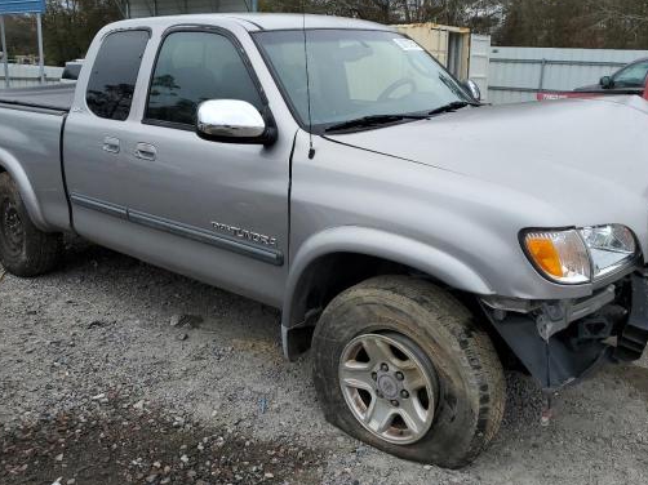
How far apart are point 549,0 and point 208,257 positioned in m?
27.8

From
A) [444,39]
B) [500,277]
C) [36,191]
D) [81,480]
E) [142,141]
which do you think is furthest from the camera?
[444,39]

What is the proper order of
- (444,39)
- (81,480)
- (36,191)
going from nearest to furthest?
1. (81,480)
2. (36,191)
3. (444,39)

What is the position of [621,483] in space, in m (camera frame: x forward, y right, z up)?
(2.83, 1.21, -0.98)

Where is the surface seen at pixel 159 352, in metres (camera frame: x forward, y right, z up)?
(4.02, -0.96, -0.65)

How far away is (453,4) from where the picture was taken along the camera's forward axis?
98.0 feet

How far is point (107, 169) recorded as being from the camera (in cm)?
399

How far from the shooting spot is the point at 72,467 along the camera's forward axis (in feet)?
9.70

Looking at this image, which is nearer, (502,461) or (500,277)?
(500,277)

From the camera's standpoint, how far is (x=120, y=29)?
4147 mm

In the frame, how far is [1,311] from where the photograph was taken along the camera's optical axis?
15.2 feet

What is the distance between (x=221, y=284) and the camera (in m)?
3.59

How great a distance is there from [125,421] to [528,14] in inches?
1109

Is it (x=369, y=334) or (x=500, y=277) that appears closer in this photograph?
(x=500, y=277)

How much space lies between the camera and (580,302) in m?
2.64

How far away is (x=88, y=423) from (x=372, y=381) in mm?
1400

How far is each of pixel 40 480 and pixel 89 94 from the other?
2356mm

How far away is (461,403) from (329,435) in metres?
0.75

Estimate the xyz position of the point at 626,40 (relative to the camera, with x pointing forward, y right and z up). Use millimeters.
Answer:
(24083, 10592, 7073)

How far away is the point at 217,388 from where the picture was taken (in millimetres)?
3603

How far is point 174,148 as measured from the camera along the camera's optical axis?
140 inches

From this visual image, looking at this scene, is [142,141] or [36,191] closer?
[142,141]

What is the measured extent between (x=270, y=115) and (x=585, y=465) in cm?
206
